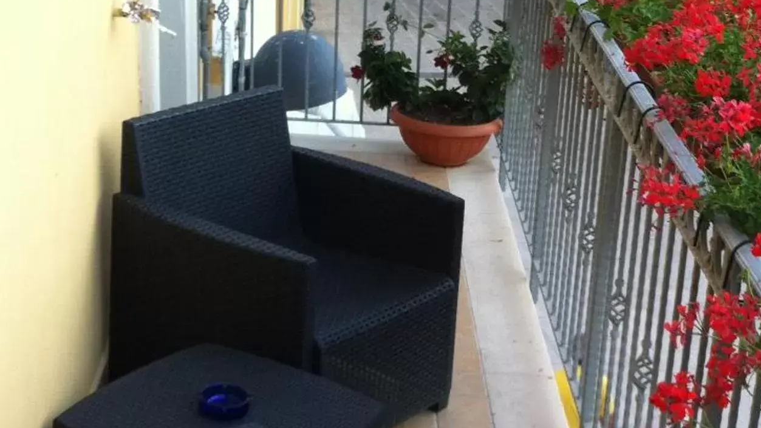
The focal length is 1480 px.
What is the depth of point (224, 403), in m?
3.111
